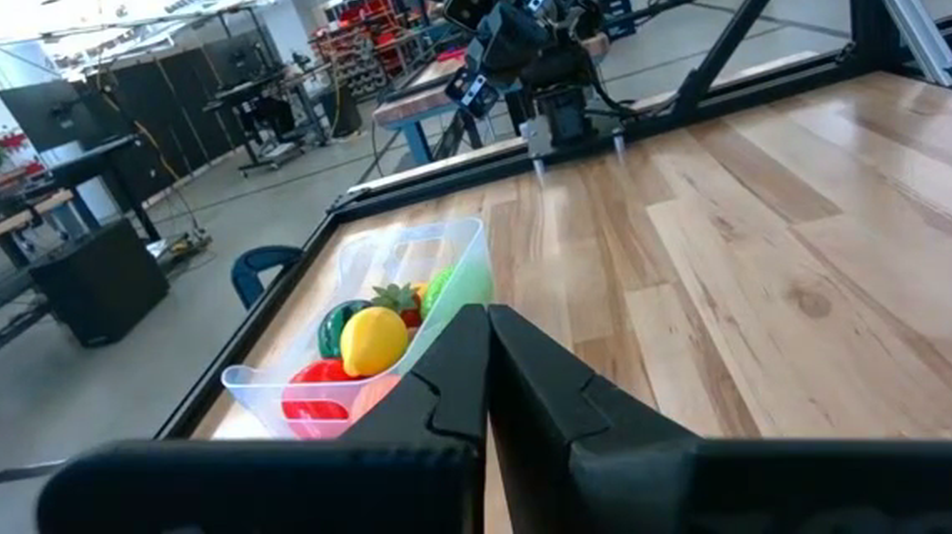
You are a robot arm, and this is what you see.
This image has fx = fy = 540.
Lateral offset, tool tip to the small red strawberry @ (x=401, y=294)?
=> Looks like 4.5 centimetres to the left.
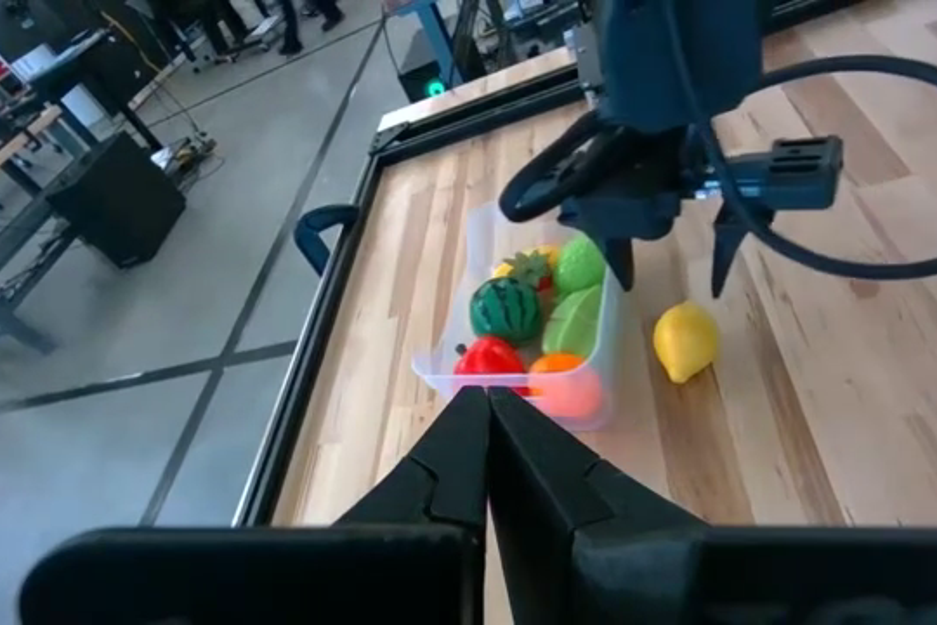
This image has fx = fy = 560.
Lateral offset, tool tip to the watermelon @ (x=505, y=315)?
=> Looks like 3.9 centimetres to the right.
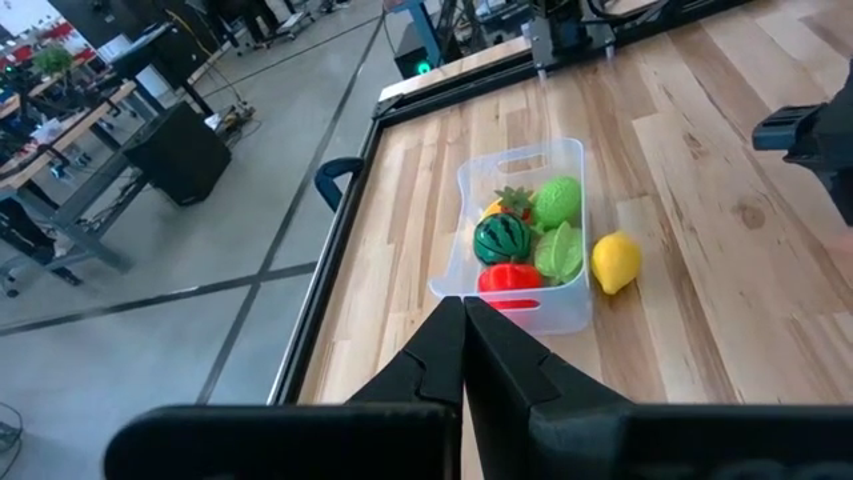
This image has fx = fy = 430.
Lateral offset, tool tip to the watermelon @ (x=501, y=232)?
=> Looks like 6.1 centimetres to the right.
